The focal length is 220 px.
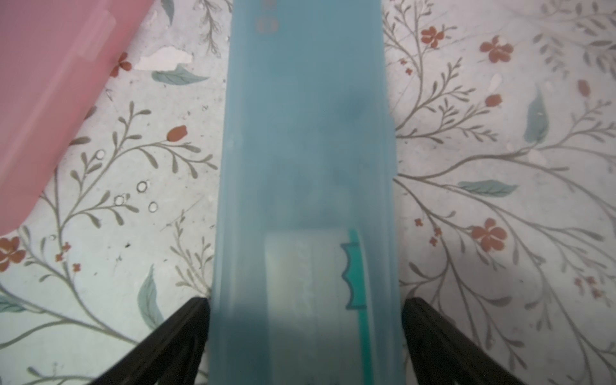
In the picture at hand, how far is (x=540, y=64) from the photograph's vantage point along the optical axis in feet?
0.397

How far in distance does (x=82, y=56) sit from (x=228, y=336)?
0.150m

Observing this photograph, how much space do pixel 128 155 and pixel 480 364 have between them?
16.8 centimetres

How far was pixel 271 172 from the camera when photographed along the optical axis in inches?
4.43

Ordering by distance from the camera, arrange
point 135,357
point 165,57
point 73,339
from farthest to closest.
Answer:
point 165,57 > point 73,339 > point 135,357

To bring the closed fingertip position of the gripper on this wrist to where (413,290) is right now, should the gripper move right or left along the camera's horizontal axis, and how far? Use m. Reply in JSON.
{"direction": "right", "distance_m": 0.051}

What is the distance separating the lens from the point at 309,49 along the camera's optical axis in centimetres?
12.4

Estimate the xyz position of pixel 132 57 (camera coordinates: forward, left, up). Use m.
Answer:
(0.127, 0.102, 0.073)

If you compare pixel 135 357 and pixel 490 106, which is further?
pixel 490 106

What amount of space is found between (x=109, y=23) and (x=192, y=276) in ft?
0.438

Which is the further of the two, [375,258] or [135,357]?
[375,258]

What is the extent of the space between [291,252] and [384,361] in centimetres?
6.1

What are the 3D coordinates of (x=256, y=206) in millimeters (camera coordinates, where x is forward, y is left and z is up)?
(110, 25, -8)

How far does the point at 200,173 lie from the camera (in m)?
0.113

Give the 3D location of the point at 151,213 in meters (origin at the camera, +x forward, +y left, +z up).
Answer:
(0.110, 0.078, -0.011)

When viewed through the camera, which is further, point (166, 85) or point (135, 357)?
point (166, 85)

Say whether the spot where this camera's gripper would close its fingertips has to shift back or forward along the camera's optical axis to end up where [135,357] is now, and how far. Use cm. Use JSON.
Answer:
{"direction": "back", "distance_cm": 3.2}

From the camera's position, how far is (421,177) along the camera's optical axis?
111 mm

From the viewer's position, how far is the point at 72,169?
0.378ft

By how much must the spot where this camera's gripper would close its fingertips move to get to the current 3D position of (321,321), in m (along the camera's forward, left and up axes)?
(0.005, -0.007, -0.006)

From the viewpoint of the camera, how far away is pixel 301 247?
0.347 ft

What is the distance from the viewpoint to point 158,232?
109 millimetres

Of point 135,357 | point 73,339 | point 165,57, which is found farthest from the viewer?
point 165,57

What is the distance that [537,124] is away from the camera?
11.5cm

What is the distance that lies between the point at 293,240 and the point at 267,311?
0.033 m

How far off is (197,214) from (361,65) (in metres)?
0.117

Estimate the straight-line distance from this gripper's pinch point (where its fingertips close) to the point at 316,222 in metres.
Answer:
0.038
